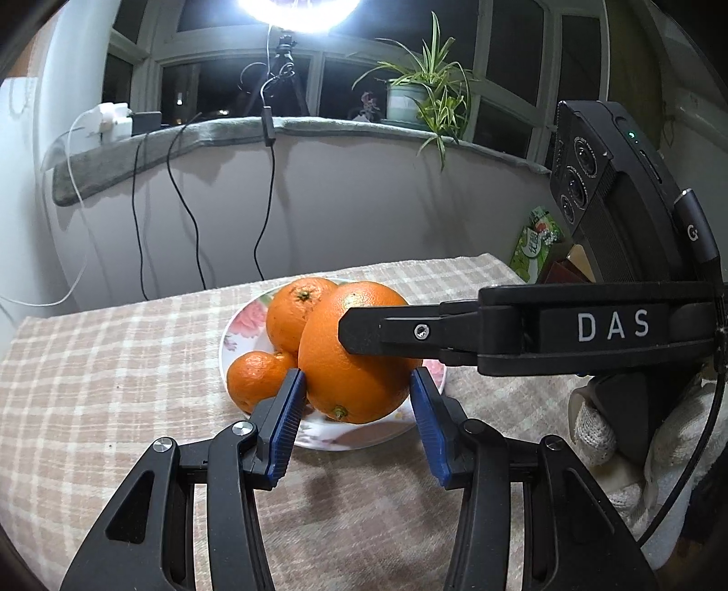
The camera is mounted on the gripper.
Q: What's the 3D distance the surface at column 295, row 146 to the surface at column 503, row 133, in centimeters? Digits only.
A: 161.1
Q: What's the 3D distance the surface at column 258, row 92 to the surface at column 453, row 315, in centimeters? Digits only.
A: 52.9
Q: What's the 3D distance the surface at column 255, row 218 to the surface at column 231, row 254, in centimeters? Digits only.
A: 7.9
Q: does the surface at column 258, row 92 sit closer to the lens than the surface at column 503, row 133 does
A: Yep.
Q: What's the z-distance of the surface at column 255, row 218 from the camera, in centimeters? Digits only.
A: 44.7
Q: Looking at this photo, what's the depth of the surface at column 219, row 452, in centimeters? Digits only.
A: 6.3
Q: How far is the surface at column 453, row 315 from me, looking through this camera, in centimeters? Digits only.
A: 7.5
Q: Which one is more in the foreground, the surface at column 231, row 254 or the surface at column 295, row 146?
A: surface at column 295, row 146
